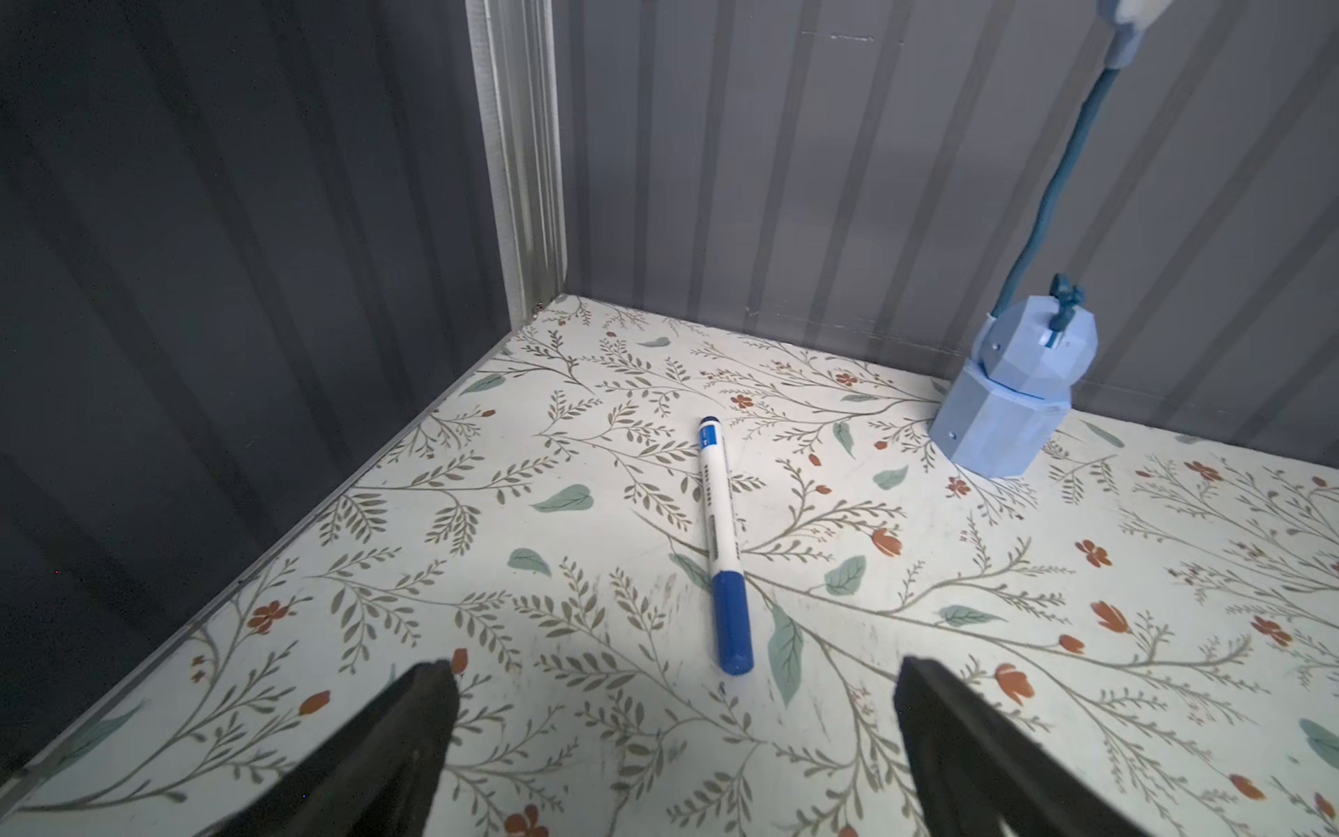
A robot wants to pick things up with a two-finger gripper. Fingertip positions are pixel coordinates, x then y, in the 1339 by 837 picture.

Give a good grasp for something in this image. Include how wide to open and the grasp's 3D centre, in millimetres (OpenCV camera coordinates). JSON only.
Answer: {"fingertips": [[683, 526], [749, 528]], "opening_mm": 35, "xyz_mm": [26, 53, 245]}

